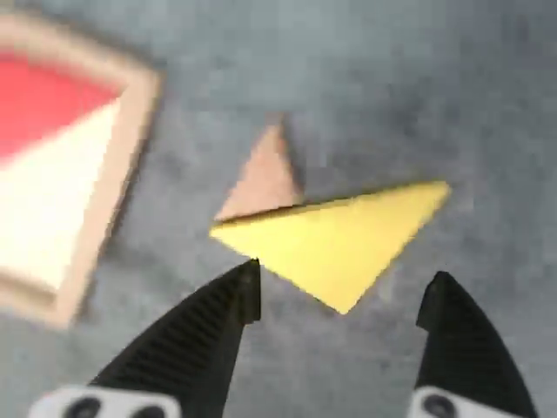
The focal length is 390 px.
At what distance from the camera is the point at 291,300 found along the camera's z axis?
177 mm

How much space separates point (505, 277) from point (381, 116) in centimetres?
9.0

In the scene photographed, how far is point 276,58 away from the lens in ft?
0.466

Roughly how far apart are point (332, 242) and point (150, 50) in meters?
0.098

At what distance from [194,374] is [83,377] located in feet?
0.474

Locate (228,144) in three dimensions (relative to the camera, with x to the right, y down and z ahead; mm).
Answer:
(-23, -25, 153)

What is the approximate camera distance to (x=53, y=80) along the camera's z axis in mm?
134

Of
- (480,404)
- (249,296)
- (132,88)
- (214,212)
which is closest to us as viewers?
(480,404)

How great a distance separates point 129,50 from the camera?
0.141 m

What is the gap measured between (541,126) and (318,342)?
0.129 metres

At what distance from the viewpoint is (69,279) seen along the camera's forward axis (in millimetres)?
163

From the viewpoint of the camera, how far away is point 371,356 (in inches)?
7.32

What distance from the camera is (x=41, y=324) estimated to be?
182 mm

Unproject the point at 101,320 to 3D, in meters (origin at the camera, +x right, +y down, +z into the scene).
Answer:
(-0.085, 0.051, 0.180)

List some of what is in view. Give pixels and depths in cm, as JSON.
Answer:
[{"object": "flat yellow triangle", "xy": [335, 239], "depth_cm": 15.4}, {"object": "small tan triangle", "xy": [262, 184], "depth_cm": 15.4}]

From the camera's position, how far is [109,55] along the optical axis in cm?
13.3

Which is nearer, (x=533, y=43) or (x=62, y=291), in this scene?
(x=533, y=43)

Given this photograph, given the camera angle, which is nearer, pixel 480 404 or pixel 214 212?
pixel 480 404
